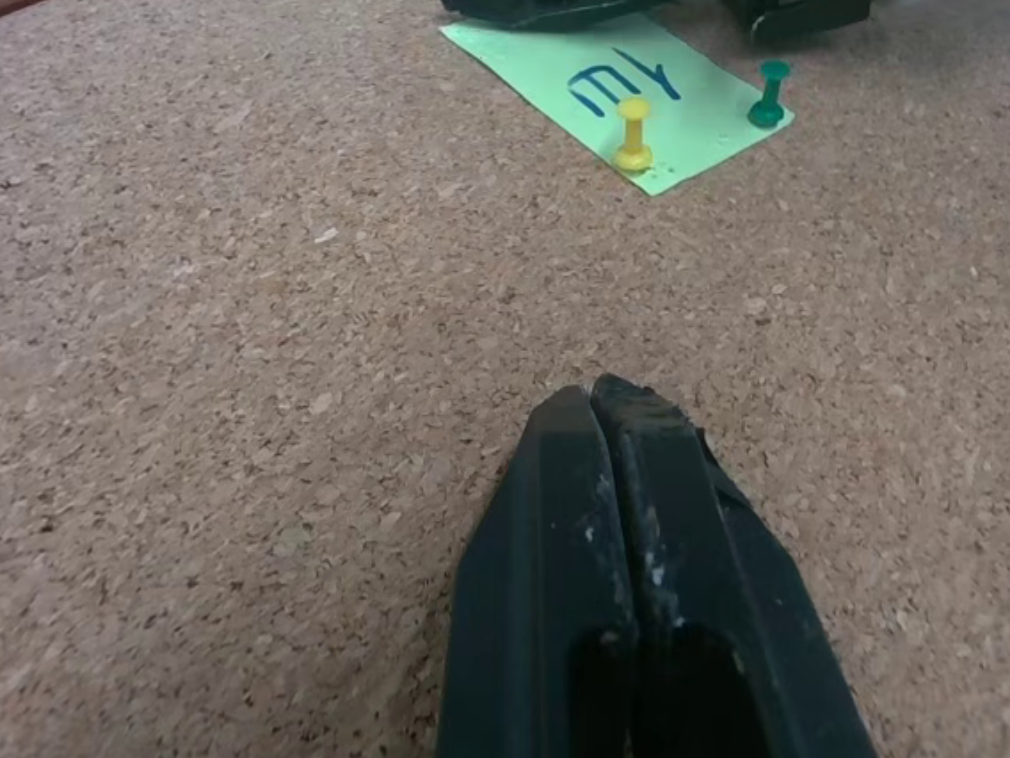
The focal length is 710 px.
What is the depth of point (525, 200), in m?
0.136
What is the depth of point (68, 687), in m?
0.080
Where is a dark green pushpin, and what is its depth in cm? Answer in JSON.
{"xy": [770, 93], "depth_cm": 16.0}
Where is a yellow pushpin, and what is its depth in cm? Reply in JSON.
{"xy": [635, 134], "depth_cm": 14.0}
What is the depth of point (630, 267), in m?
0.128
